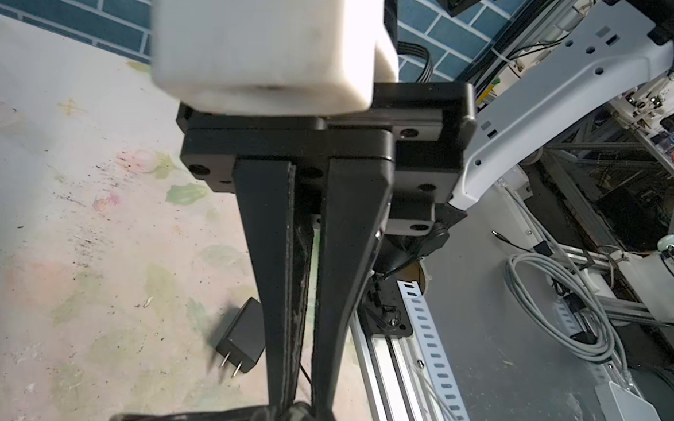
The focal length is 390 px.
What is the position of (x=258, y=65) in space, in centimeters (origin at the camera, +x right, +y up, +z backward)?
(-1.1, 1.9, -5.2)

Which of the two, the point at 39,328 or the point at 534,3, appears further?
the point at 534,3

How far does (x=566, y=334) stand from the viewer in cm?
70.3

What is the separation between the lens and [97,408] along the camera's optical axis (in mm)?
262

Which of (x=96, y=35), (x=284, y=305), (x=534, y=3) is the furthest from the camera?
(x=534, y=3)

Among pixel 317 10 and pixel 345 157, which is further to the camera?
pixel 345 157

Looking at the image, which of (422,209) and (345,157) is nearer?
(345,157)

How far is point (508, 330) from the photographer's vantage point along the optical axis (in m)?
0.62

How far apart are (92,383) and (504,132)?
39.9 cm

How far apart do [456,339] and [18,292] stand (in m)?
0.49

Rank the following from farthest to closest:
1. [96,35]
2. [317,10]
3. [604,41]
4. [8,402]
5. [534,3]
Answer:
[534,3] > [96,35] > [604,41] > [8,402] > [317,10]

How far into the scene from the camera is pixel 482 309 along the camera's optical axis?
612 mm

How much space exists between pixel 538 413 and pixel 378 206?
547mm

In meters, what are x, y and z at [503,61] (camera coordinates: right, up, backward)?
(0.280, 0.239, -0.698)

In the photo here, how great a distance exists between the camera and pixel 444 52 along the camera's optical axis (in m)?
0.70

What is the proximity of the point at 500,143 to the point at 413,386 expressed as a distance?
258 mm

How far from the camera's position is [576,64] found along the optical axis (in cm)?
35.4

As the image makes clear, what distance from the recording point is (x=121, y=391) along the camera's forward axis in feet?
0.91

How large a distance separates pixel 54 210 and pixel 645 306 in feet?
3.53

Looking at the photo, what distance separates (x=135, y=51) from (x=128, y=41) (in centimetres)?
1.6

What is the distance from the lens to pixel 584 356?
2.196 ft

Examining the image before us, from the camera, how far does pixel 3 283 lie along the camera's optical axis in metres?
0.27

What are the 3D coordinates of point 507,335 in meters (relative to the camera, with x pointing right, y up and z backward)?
(0.246, -0.171, -0.609)
